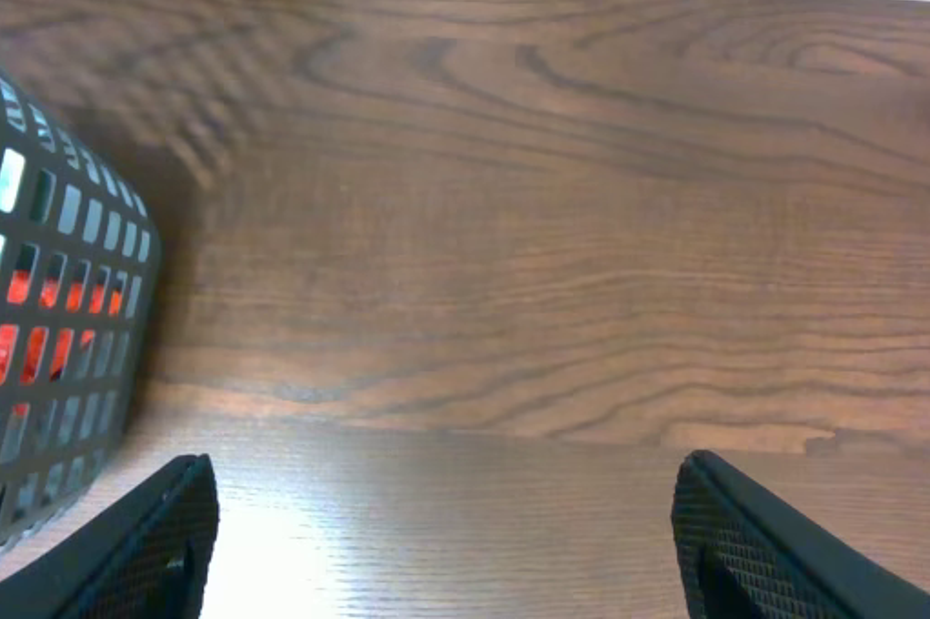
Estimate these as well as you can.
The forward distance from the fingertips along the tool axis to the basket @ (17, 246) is 171 mm.
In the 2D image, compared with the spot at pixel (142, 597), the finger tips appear higher.
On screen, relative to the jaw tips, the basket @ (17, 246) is higher.
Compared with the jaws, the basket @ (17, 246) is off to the left.
